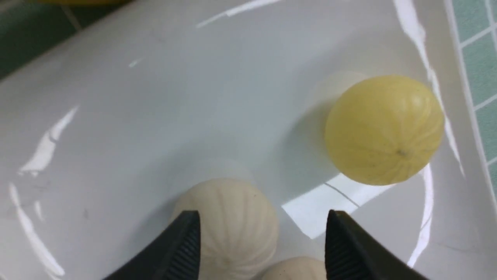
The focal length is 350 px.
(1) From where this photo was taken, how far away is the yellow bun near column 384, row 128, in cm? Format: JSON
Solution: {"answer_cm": 15.0}
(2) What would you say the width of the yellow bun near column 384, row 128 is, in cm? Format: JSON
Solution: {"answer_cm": 5.4}
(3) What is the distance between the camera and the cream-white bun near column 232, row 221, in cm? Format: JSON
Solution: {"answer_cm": 14.7}
